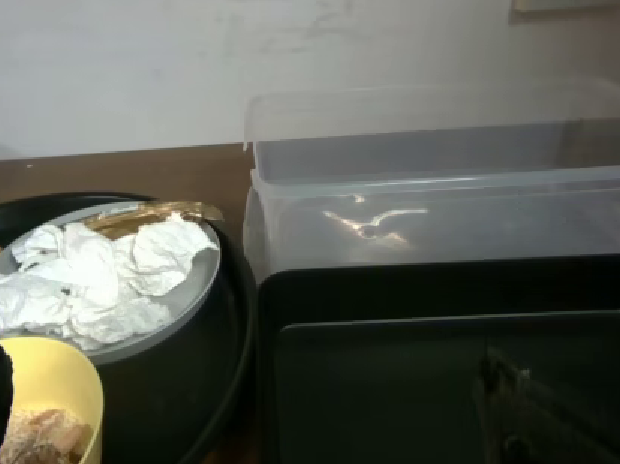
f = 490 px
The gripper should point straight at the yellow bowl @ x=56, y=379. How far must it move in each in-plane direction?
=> 10.6 cm to the left; 14.0 cm down
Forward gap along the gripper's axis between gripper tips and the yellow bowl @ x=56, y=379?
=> approx. 13.5 cm
